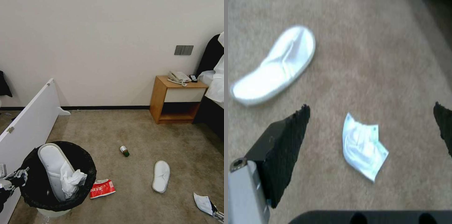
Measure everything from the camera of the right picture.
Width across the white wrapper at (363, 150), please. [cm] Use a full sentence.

The true width of the white wrapper at (363, 150) is 11.0 cm.

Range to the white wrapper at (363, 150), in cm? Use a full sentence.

In camera coordinates, the white wrapper at (363, 150) has a depth of 35.5 cm.

